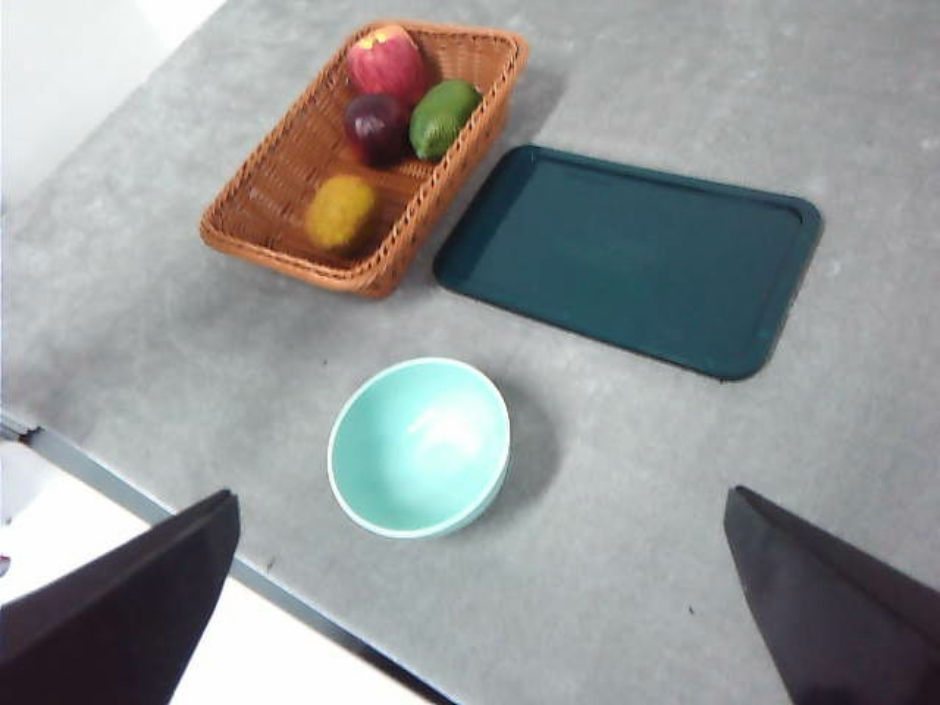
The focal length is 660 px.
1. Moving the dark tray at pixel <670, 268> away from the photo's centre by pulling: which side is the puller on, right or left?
right
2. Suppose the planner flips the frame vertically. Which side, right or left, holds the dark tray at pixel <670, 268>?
right
